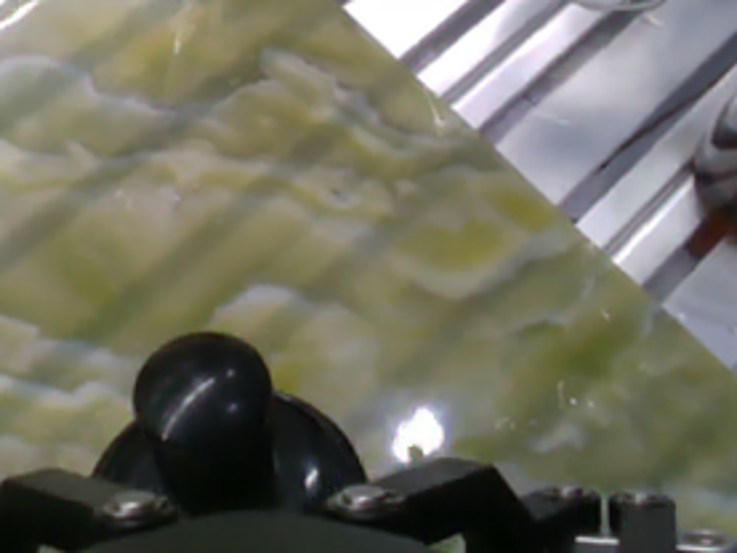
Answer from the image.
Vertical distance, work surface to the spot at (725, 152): 1.9 centimetres
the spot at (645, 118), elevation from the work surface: 0.0 centimetres
